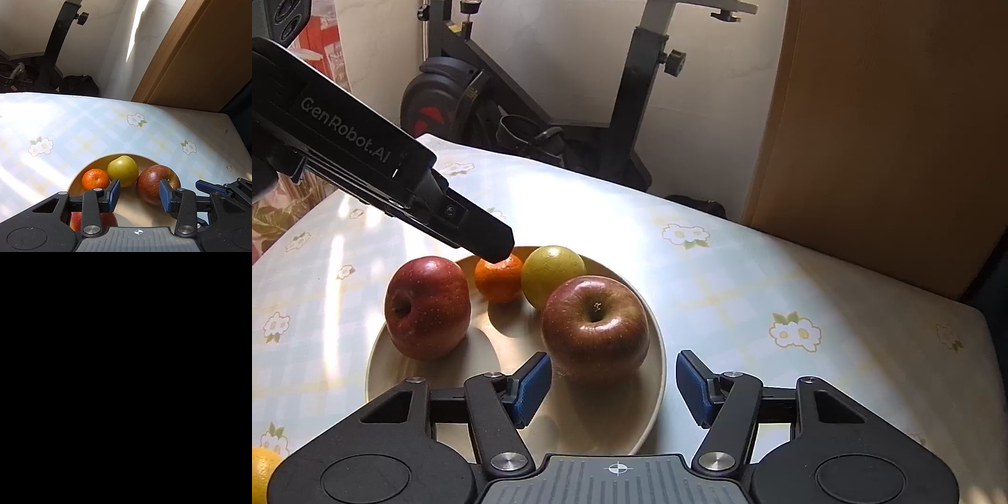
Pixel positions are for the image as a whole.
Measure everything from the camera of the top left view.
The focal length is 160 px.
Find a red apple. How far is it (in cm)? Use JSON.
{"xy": [155, 184], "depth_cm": 20.8}
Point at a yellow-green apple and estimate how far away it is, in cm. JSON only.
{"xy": [123, 174], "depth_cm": 21.5}
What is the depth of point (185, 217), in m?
0.069
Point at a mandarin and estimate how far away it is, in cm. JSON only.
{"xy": [95, 179], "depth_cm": 19.9}
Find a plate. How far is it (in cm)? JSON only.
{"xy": [129, 211], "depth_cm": 22.5}
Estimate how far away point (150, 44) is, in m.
0.371
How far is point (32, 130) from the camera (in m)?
0.232
